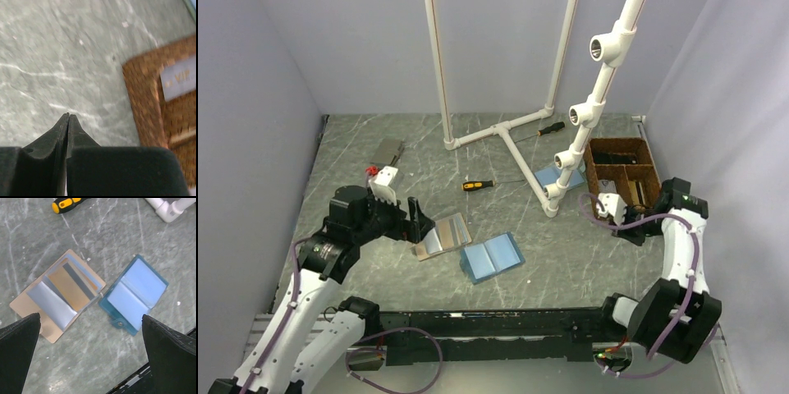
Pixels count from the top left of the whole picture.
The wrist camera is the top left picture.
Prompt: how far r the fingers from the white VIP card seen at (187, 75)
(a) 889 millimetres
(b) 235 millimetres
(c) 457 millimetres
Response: b

